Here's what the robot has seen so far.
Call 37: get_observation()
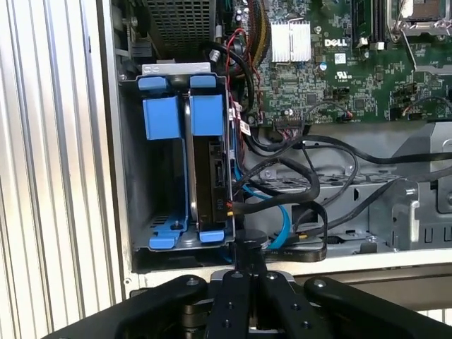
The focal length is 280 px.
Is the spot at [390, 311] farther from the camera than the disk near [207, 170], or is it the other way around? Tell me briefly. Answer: Farther: the disk near [207, 170]
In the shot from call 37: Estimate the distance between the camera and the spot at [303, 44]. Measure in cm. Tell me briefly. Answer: It's 31.1 cm away.
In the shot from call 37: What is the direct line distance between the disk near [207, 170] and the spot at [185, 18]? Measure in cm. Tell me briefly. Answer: ~12.7 cm
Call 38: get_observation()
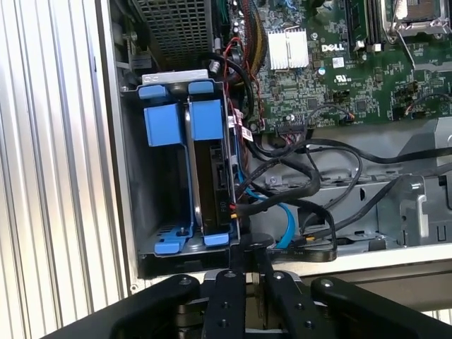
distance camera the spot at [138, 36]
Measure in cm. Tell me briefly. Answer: 20.9 cm, roughly.
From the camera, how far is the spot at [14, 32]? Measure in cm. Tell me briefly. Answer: Approximately 32.8 cm.
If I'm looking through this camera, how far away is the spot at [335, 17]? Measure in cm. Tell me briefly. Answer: 32.6 cm.
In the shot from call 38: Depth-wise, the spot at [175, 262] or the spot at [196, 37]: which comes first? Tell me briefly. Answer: That's the spot at [175, 262].
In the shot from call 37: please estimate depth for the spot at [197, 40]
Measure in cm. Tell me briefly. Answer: Approximately 27.1 cm.
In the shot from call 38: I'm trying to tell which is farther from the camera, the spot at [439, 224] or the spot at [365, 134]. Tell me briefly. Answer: The spot at [365, 134] is the farther one.
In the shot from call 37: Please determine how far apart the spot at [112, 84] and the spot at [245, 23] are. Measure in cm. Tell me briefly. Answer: Around 20.6 cm, point to point.
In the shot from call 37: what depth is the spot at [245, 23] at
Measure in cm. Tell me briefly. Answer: Looks like 31.2 cm.
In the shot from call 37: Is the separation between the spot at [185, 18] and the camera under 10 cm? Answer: no
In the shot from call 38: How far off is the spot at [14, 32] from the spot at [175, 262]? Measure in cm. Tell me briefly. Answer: Roughly 34.5 cm.
